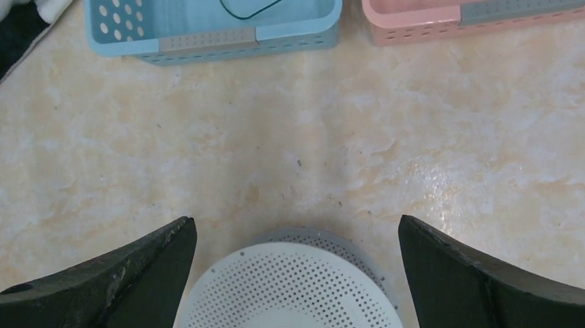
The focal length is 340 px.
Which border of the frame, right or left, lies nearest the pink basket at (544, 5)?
Right
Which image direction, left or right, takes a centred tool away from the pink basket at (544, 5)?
Left
